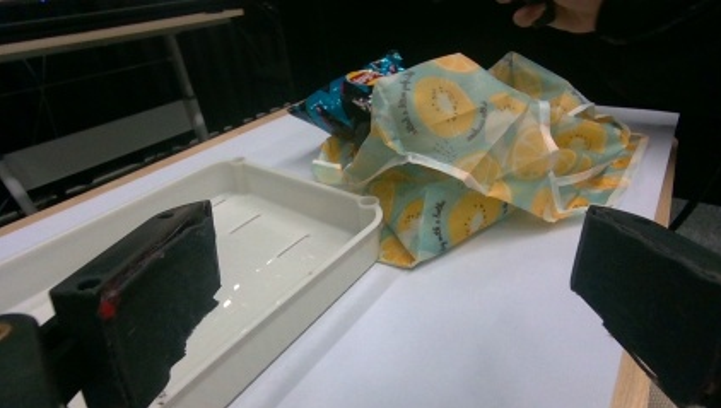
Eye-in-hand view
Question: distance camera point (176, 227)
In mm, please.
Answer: 78 millimetres

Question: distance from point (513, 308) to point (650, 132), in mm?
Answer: 353 millimetres

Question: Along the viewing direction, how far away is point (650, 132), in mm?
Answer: 434 millimetres

